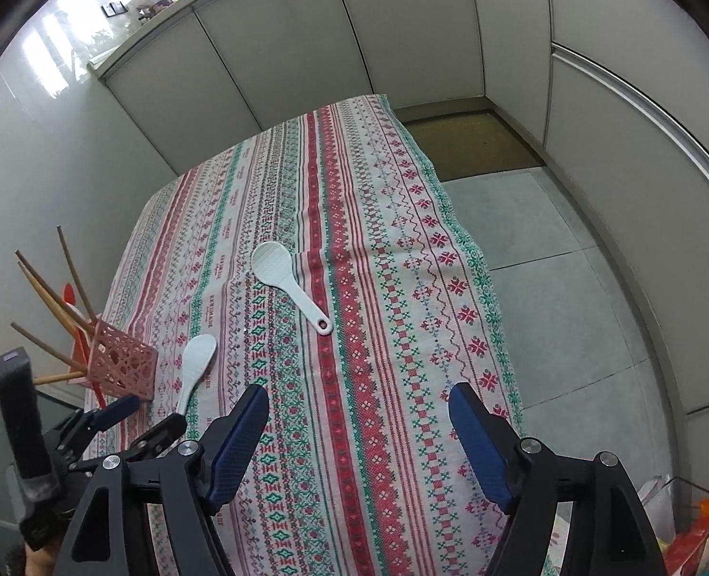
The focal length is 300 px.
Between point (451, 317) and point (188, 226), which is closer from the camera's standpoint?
point (451, 317)

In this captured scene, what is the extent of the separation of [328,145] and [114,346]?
414 millimetres

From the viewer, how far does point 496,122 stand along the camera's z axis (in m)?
0.884

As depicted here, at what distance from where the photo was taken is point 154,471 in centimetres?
5.9

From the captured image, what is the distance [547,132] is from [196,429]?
955 mm

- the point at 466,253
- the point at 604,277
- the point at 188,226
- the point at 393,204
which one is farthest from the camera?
the point at 604,277

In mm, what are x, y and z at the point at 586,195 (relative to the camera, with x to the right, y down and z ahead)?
(557, -237, 525)

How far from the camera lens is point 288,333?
0.896 ft

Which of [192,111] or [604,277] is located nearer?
[604,277]

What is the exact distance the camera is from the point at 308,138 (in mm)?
468

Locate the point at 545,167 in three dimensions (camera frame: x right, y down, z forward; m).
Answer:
(0.580, -0.384, 0.716)

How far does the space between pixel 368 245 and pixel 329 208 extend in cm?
9.3

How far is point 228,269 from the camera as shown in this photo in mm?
356

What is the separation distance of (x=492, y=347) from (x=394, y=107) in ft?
3.220

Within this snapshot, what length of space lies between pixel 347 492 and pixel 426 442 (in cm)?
7.4

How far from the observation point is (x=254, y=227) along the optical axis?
0.383 metres

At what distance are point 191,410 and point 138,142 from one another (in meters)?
1.035

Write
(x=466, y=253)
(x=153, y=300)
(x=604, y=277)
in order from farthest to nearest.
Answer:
1. (x=604, y=277)
2. (x=153, y=300)
3. (x=466, y=253)

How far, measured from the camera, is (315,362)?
0.252 meters

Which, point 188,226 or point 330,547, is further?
point 188,226

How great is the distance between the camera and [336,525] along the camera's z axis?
176 millimetres

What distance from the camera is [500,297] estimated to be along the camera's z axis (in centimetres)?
56.5

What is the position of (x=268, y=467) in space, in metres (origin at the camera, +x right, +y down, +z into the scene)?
(-0.076, 0.154, 0.214)
